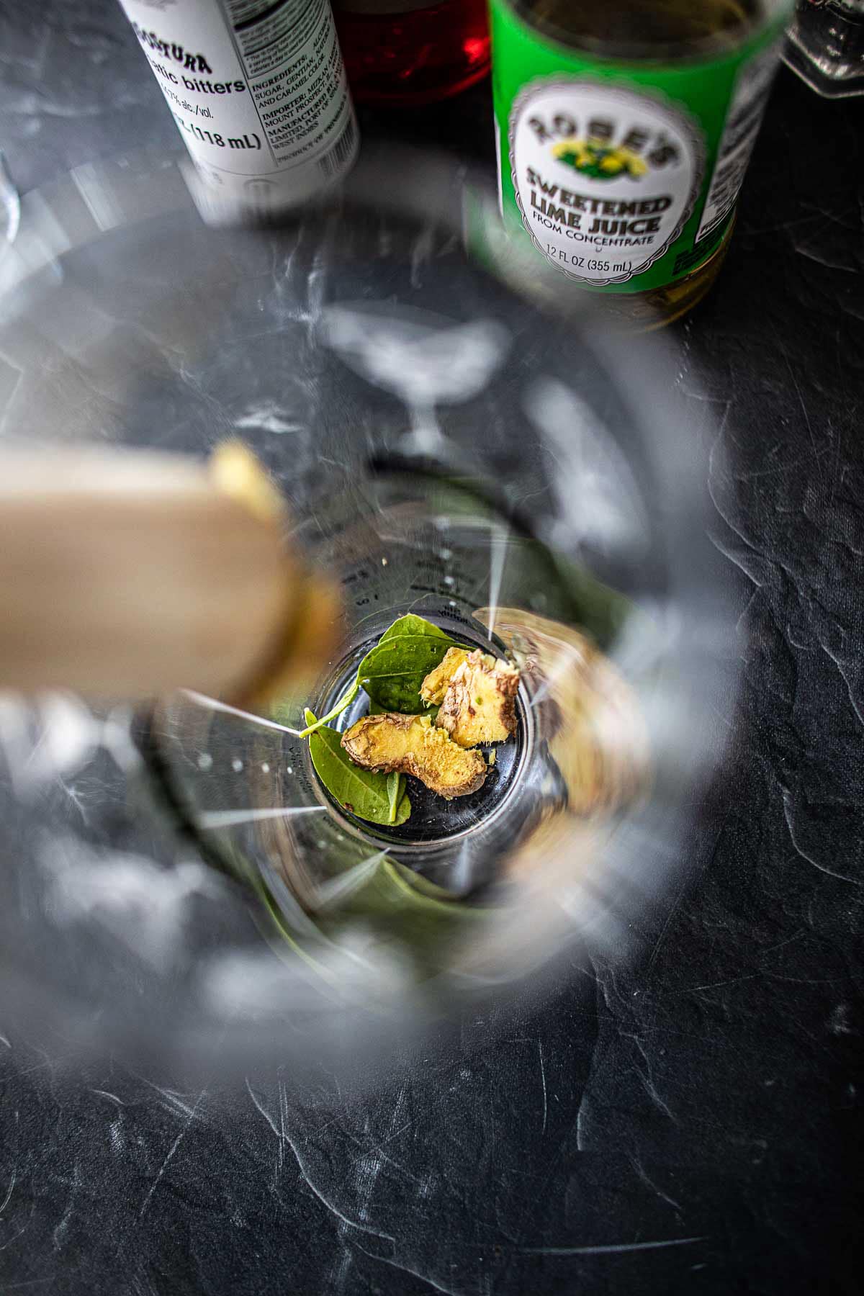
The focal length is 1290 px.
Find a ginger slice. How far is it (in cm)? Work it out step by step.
Location: (415, 753)
Edges: (348, 730), (484, 777)
Size in the image = sqrt((484 - 348)**2 + (777 - 730)**2) = 144 px
Actual size ~ 3.5 cm
Distance from the camera = focal length * actual size / size in the image = 1290 * 3.5 / 144 = 31.4 cm
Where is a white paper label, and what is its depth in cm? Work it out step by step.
Location: (601, 174)
Edges: (549, 78), (651, 265)
Size in the image = sqrt((651 - 549)**2 + (265 - 78)**2) = 213 px
Actual size ~ 4.3 cm
Distance from the camera = focal length * actual size / size in the image = 1290 * 4.3 / 213 = 26.0 cm
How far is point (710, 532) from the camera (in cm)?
30.8
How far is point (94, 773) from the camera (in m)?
0.306
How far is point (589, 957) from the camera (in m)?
0.285
